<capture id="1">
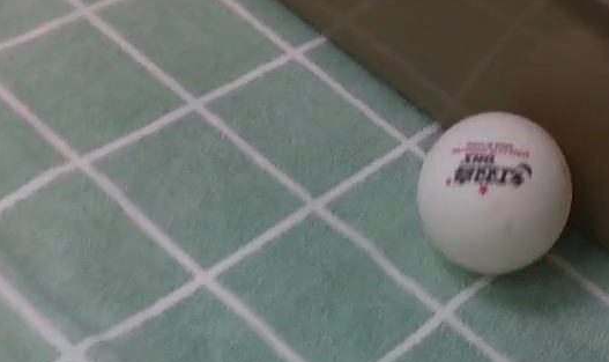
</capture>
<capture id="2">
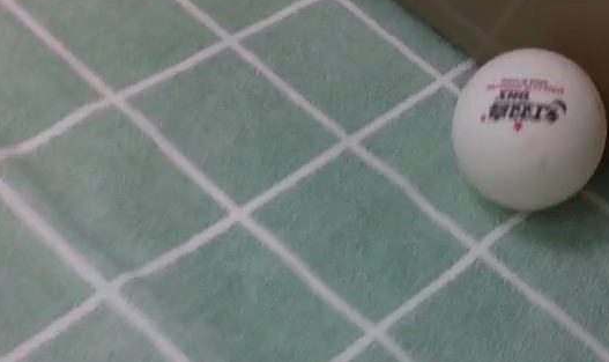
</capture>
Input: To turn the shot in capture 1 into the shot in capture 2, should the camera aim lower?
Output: yes
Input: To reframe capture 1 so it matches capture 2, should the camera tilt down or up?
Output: down
